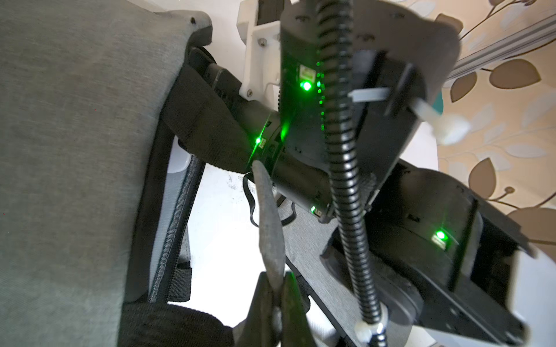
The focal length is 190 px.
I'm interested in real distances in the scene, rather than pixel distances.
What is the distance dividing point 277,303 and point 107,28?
0.165 m

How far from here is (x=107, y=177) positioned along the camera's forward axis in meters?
0.100

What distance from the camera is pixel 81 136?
0.096 m

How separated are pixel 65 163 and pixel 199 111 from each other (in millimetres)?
70

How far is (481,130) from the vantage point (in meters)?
0.560

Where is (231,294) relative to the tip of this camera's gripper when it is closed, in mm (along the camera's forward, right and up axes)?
(174, -64, -108)

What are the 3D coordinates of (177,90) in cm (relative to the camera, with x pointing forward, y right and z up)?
(12.7, -6.6, 5.0)

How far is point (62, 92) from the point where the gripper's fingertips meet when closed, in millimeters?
137

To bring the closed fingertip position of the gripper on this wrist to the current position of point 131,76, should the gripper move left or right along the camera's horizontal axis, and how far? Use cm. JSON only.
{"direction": "left", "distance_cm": 8.6}

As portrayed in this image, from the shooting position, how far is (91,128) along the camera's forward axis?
9.9cm

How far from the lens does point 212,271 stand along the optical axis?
261 mm

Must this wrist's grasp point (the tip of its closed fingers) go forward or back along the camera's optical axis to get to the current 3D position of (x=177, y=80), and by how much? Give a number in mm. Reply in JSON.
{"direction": "forward", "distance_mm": 32}

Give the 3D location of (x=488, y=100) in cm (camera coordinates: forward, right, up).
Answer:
(55.1, 60.1, 19.3)

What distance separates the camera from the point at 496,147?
53.2 centimetres

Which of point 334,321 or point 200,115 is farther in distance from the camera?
point 334,321

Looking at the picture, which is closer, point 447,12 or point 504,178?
point 447,12

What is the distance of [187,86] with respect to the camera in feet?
0.426

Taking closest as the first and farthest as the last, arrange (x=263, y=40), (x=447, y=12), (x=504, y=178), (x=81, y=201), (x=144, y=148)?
1. (x=81, y=201)
2. (x=144, y=148)
3. (x=263, y=40)
4. (x=447, y=12)
5. (x=504, y=178)

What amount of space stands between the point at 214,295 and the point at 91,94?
0.813 feet

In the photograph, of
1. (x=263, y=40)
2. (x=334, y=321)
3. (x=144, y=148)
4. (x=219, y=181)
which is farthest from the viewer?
(x=334, y=321)

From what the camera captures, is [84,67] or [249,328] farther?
[84,67]

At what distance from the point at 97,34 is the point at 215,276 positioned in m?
0.256

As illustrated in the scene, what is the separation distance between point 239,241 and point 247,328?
0.229 m

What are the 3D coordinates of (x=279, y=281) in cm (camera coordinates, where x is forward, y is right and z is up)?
(8.3, 0.1, -4.4)

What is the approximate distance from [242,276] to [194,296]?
65mm

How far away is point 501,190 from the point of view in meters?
0.517

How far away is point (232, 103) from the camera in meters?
0.145
